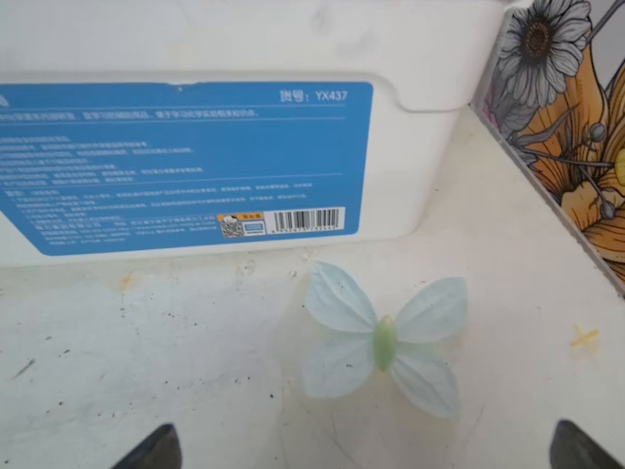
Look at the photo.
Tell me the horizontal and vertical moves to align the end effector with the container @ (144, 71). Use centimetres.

Left by 8.3 centimetres and up by 7.5 centimetres.

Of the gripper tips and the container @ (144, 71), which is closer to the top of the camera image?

The container @ (144, 71).

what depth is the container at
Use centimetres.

~13.7 centimetres.

